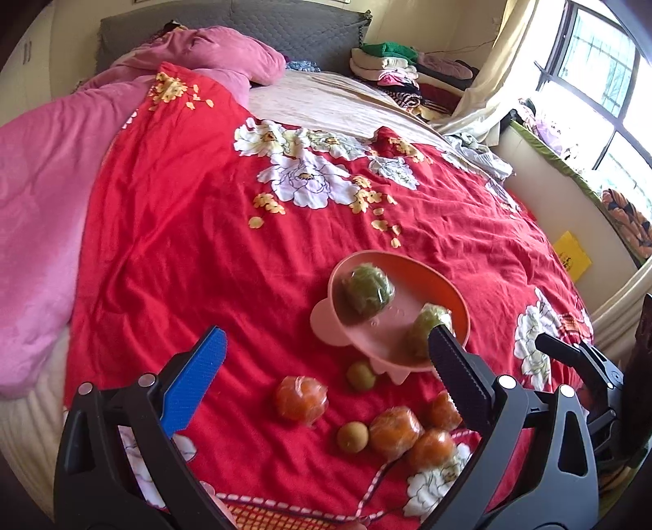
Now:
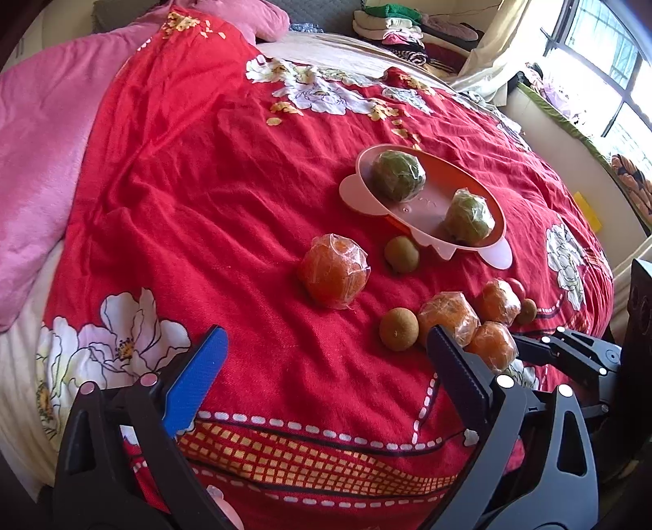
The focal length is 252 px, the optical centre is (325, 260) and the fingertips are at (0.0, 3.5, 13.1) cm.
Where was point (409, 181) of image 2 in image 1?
[376, 305]
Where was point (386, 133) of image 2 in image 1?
[366, 230]
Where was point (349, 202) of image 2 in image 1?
[317, 333]
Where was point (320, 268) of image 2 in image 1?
[287, 406]
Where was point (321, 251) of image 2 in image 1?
[288, 394]
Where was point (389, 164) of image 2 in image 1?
[360, 286]
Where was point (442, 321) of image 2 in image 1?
[387, 437]
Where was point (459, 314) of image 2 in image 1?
[402, 430]
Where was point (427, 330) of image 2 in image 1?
[374, 441]
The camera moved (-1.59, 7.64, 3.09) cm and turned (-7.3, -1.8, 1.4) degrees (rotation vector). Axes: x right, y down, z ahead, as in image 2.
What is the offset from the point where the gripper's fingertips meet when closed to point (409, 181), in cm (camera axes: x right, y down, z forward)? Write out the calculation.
Same point in image 1: (376, 305)
Lens distortion: too large to triangulate
Depth ≈ 19.4 cm
Right of the camera ≈ 7.0 cm
Down from the camera ≈ -6.6 cm
Offset = (right, down, depth) − fingertips = (7.0, -6.6, 19.4) − (0.0, 3.5, 13.1) = (7.0, -10.1, 6.3) cm
If I closed now, would that point be between the fingertips? no
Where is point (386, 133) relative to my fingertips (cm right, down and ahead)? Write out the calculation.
Same point in image 1: (366, 230)
Lens distortion: too large to triangulate
Depth ≈ 27.4 cm
Right of the camera ≈ 7.5 cm
Down from the camera ≈ -15.6 cm
Offset = (right, down, depth) − fingertips = (7.5, -15.6, 27.4) − (0.0, 3.5, 13.1) = (7.5, -19.1, 14.3) cm
If I closed now, would that point be between the fingertips? no
